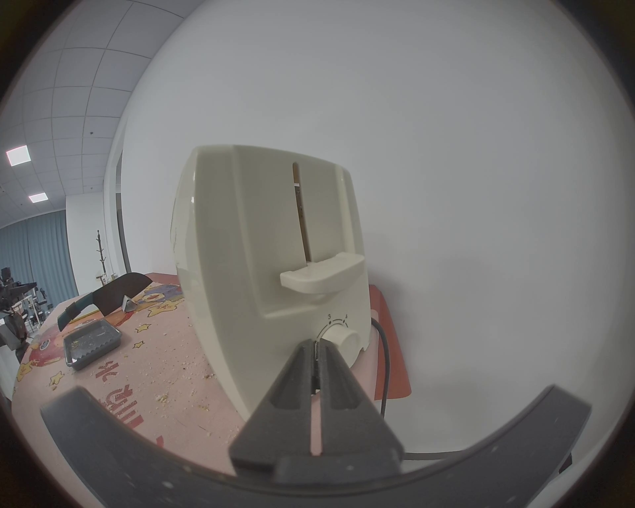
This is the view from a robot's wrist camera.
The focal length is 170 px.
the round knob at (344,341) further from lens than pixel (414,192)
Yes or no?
No
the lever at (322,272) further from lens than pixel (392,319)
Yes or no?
No
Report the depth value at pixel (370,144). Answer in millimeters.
250 millimeters
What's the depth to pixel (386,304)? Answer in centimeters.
28.4 centimeters
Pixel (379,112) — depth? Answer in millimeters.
230 millimeters
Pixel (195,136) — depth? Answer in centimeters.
41.7 centimeters
